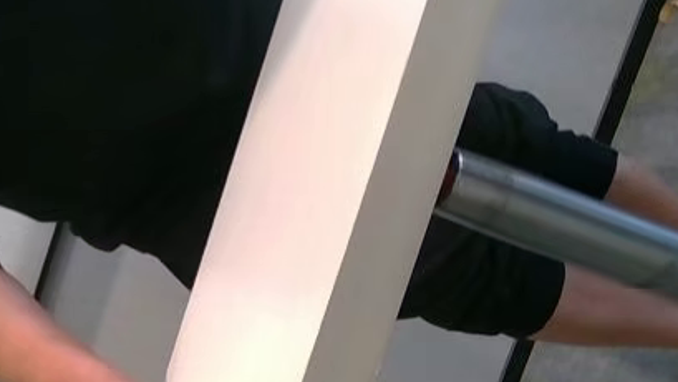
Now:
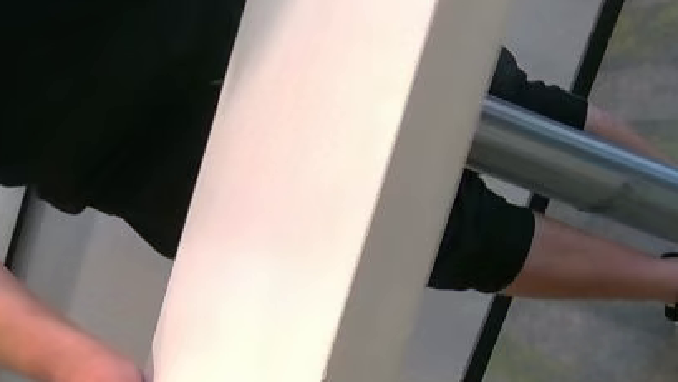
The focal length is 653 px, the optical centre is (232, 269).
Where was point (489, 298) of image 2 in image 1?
[513, 341]
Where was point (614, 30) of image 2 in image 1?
[637, 78]
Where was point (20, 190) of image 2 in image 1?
[52, 225]
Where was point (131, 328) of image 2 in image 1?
[156, 362]
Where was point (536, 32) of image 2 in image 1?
[559, 78]
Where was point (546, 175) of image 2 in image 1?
[592, 252]
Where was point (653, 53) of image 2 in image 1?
out of view
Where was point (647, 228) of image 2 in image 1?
out of view
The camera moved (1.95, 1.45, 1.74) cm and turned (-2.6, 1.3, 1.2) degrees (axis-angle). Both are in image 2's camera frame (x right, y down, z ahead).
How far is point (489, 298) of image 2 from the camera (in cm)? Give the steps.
In image 1: (513, 341)
Lens distortion: small
With the camera's turn undone = (513, 341) rotated by (2.6, -1.3, -1.2) degrees = (496, 305)
Shift in x = 496 - 489 = 7 px, too small to triangulate
Estimated depth ≈ 140.0 cm
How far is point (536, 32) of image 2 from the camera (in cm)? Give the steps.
In image 1: (559, 78)
Lens distortion: small
With the camera's turn undone = (559, 78) rotated by (2.6, -1.3, -1.2) degrees = (541, 41)
Shift in y = 41 - 32 = 9 px, too small to triangulate
Estimated depth ≈ 133.7 cm
